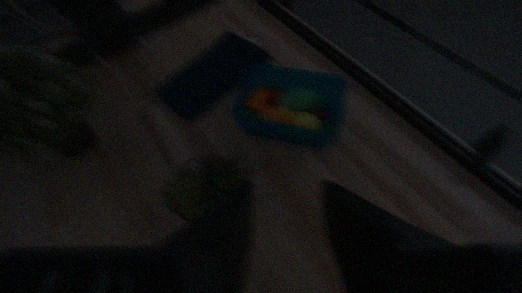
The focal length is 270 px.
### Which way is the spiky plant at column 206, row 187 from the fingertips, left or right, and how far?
left: 9.7 cm

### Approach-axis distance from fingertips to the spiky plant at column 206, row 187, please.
23.4 cm

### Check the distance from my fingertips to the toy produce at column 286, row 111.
37.2 cm

